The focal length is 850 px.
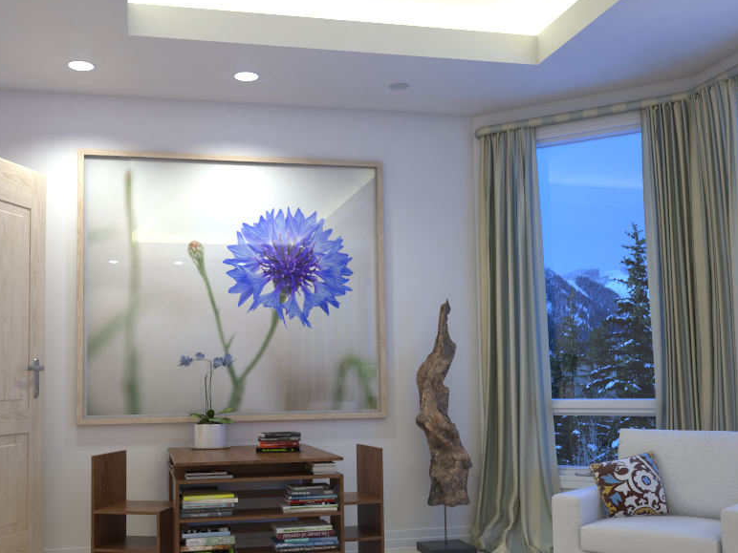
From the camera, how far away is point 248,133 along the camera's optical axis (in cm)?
475

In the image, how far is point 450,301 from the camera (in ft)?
16.2

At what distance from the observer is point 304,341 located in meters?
4.68

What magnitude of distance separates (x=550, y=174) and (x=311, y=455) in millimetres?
2205

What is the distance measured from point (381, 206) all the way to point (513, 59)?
1.09 m

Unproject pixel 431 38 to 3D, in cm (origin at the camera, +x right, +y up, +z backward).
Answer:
(30, 115, -420)

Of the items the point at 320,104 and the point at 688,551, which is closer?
the point at 688,551

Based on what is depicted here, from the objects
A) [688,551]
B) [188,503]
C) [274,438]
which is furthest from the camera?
[274,438]

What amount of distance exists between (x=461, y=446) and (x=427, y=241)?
3.94ft

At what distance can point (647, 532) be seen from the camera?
3.28 metres

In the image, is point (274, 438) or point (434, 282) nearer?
point (274, 438)

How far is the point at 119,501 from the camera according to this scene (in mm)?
4046

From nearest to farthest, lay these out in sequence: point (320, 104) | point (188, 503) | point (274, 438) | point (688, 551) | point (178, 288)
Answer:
point (688, 551), point (188, 503), point (274, 438), point (178, 288), point (320, 104)

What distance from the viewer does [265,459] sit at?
365 cm

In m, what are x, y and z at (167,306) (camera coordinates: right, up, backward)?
(-1.08, -0.16, -4.50)

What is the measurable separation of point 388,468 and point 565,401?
41.2 inches

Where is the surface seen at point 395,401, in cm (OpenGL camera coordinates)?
(15, -71, -479)

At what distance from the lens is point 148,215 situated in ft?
14.9

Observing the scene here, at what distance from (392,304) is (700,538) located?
7.14ft

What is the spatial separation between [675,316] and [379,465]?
1.71 meters

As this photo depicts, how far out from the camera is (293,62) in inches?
165

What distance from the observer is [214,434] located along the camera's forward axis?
4286 millimetres

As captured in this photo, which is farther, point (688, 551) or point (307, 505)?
point (307, 505)
